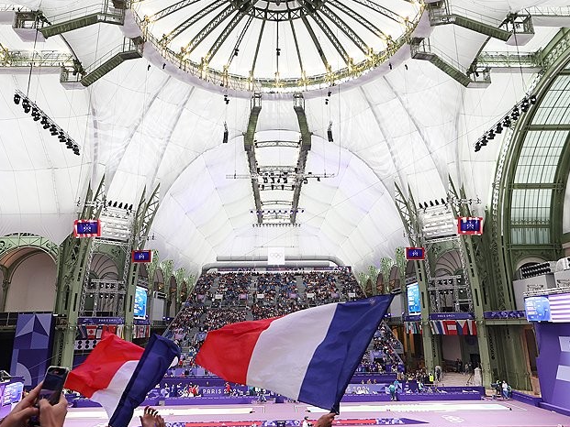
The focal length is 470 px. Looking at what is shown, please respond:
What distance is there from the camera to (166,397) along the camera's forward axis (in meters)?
26.7

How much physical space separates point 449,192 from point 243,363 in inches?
1141

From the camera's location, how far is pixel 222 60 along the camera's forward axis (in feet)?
76.0

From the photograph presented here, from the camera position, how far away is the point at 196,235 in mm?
55839

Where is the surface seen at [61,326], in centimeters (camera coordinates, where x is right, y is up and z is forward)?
(-1505, -759, 3204)

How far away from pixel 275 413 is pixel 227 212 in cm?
3750

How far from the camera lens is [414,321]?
39498mm

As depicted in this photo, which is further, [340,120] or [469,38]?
[340,120]

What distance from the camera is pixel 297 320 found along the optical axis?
6365 millimetres

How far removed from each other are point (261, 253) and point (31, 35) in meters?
55.0

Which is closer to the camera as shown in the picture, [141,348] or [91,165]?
[141,348]

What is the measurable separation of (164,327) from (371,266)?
25.1 meters

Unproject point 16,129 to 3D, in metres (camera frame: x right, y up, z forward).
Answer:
(-17.87, 5.63, 30.97)

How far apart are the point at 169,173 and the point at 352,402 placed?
67.8ft

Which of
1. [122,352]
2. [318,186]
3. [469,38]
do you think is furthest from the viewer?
[318,186]

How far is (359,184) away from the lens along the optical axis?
45736 mm

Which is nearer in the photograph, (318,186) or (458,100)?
(458,100)

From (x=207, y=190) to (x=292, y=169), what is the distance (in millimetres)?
14680

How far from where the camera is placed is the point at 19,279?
1551 inches

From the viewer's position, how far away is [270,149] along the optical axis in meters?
41.6

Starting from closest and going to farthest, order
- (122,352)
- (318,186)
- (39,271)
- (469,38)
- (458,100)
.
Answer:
(122,352) → (469,38) → (458,100) → (39,271) → (318,186)

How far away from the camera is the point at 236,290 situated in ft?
215

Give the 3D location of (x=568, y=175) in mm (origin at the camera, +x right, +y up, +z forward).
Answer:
(19483, 2668, 32181)
